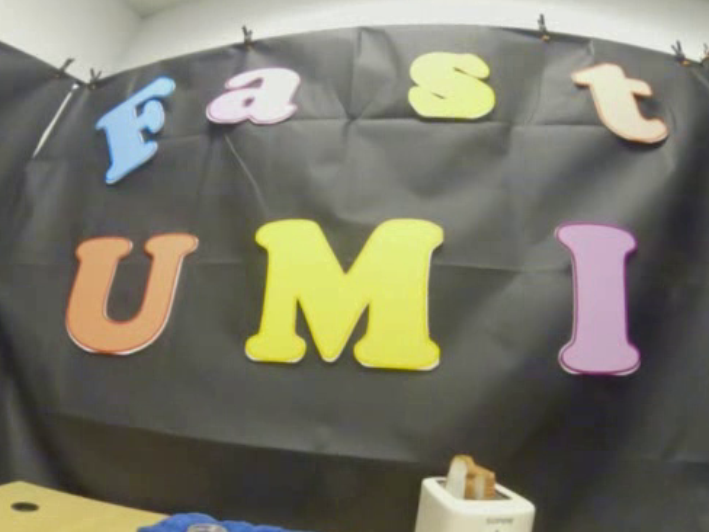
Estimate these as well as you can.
Depth of the spot at column 468, row 430 from the viewer (centimeters)? Return JSON. -> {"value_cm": 69.5}
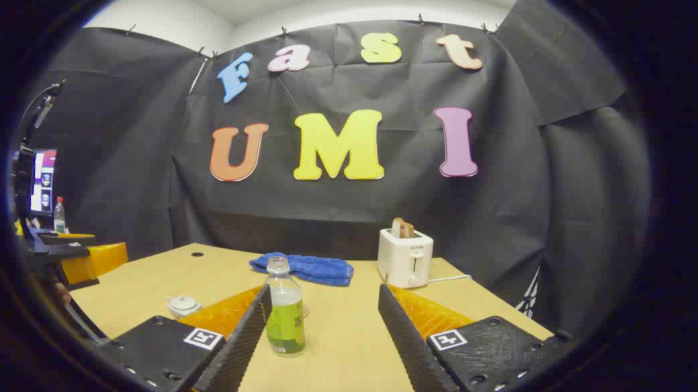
Depth of the spot at column 230, row 282 from the viewer (centimeters)? Return JSON. -> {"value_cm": 49.8}
